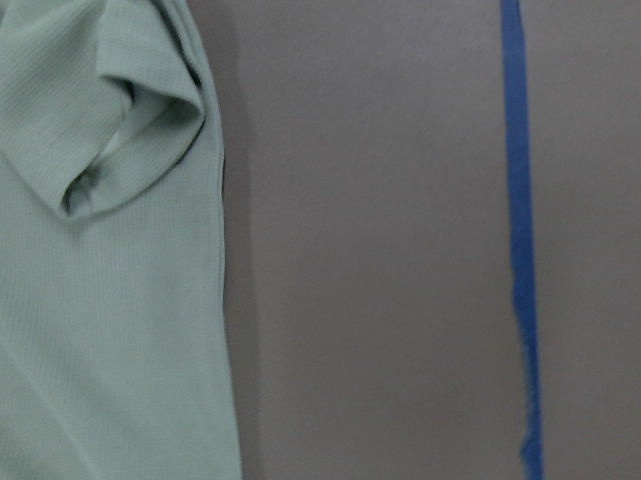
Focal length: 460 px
**Question:** What's the camera depth reading for point (x=89, y=413)?
**Answer:** The camera is 223 millimetres from point (x=89, y=413).

**Question:** What distance is point (x=567, y=137) from the camera at?
**Answer:** About 203 millimetres from the camera.

**Question:** Point (x=277, y=108) and point (x=89, y=413): distance?
**Answer:** ~173 millimetres

**Question:** Estimate the distance between the camera and point (x=306, y=344).
**Answer:** It's roughly 216 millimetres from the lens.

**Question:** Point (x=528, y=200) from point (x=626, y=338), distance?
**Answer:** Straight line: 72 millimetres.

